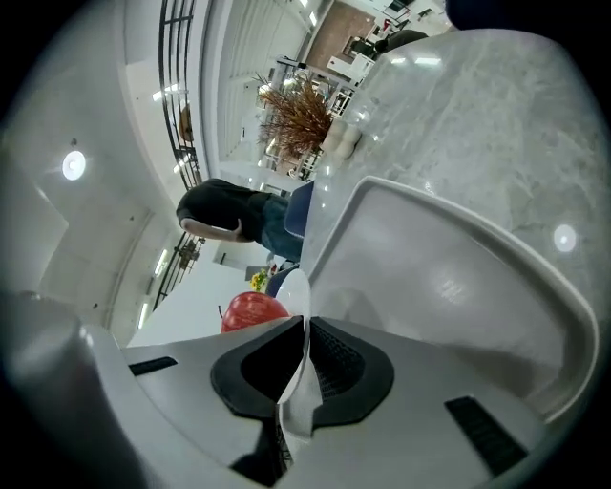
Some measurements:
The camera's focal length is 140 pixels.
sensor-to-point at (254,120) distance ... 68.5 inches.
which farther the point at (324,147) or the point at (430,210) ... The point at (324,147).
less depth (the point at (201,292) vs the point at (378,149)) ... The point at (378,149).
